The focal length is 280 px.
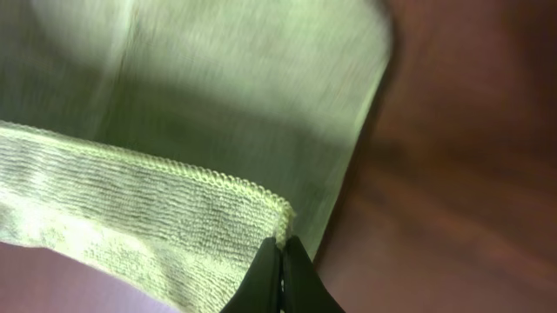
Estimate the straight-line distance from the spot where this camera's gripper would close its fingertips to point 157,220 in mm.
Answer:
79

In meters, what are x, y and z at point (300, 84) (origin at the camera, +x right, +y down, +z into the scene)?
(0.014, -0.040, 0.160)

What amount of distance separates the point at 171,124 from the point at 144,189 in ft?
0.162

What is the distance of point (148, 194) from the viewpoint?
0.143 m

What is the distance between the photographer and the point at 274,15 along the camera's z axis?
0.532 feet

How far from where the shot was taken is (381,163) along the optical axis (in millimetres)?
156

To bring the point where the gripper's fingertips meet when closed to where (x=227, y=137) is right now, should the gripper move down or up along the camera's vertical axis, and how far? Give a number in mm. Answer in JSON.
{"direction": "up", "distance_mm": 45}

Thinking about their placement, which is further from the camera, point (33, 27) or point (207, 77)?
point (33, 27)

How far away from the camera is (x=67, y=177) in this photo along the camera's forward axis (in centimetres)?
15.6

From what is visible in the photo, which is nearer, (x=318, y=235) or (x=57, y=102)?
(x=318, y=235)

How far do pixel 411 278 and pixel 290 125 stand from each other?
108 millimetres

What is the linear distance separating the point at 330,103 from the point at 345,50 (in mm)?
31

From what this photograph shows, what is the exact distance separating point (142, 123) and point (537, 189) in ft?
0.738

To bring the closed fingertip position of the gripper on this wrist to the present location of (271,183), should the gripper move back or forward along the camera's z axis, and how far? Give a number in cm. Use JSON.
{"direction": "forward", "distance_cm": 6.9}

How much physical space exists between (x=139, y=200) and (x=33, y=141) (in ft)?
0.238

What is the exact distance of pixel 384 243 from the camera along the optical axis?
15.7 cm

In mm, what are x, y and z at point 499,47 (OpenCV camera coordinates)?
(115, -56, 144)

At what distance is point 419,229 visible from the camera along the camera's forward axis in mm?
153

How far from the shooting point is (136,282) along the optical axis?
0.175 m

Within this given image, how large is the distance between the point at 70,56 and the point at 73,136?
5.4 centimetres

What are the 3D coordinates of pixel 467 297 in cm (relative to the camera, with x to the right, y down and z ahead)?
(10.2, 7.6, 14.9)

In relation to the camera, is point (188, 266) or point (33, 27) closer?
point (188, 266)

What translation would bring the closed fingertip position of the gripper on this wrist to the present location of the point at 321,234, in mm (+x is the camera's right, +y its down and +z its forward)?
(27, 11, 68)

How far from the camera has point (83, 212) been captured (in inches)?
6.30

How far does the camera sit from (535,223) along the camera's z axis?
0.143m
